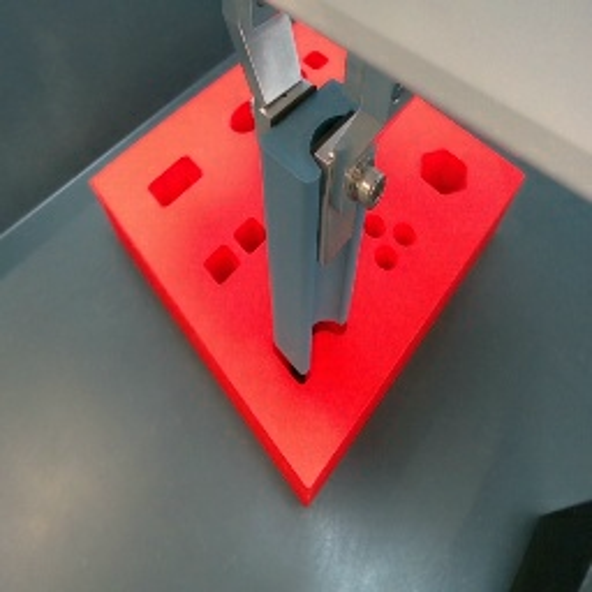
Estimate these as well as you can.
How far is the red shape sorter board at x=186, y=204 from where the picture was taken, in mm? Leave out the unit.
254
